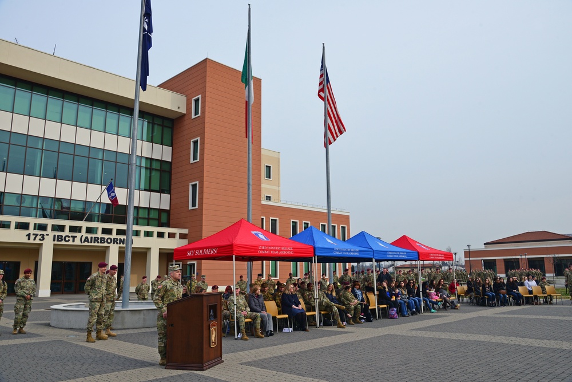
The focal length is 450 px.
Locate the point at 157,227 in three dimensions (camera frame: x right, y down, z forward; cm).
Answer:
(-1015, 288, 3553)

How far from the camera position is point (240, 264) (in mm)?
37938

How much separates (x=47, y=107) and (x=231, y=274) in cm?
1904

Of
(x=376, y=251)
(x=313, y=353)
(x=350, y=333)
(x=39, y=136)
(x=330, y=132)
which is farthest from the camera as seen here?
(x=39, y=136)

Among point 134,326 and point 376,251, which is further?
point 376,251

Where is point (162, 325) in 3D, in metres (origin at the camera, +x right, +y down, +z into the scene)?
(-2.27, 2.45, 8.27)

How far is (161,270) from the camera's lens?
1534 inches

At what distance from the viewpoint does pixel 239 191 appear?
129 ft

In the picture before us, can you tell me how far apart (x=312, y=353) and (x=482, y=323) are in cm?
739

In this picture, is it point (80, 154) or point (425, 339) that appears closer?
point (425, 339)

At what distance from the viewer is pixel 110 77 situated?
35.2 meters

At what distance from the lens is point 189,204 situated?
3750 cm

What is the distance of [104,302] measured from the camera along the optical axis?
37.1 ft

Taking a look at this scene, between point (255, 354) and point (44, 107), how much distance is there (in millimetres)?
30923

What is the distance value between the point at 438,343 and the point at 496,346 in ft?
4.00

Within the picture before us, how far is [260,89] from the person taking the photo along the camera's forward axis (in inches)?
1661

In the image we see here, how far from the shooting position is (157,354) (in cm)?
941

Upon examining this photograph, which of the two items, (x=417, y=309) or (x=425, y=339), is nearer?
(x=425, y=339)

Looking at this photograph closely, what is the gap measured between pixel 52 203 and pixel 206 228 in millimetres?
11364

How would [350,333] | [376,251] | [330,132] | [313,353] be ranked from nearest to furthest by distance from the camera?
[313,353] → [350,333] → [376,251] → [330,132]

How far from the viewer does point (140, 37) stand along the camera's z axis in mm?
16688

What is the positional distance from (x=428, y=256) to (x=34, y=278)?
88.6 feet

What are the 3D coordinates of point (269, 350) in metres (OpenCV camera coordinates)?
(-0.37, 3.49, 9.87)
